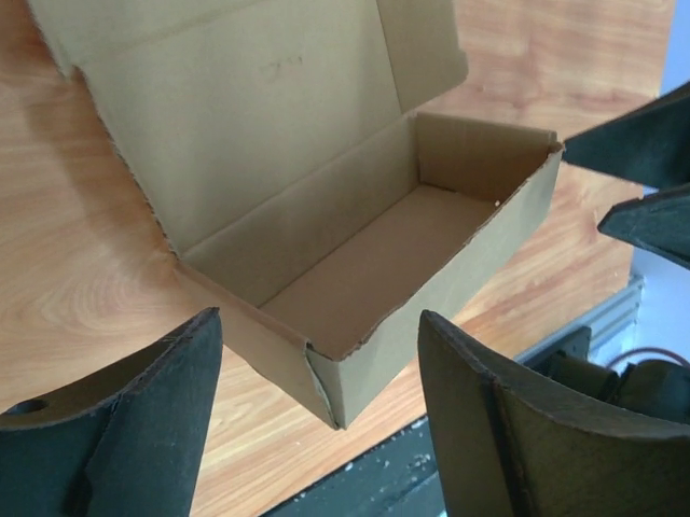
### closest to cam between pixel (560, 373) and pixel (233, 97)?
pixel (233, 97)

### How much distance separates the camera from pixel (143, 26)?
19.0 cm

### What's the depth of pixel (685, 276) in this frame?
70.1 cm

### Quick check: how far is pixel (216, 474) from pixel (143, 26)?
23.2 cm

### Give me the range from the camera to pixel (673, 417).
42.1 cm

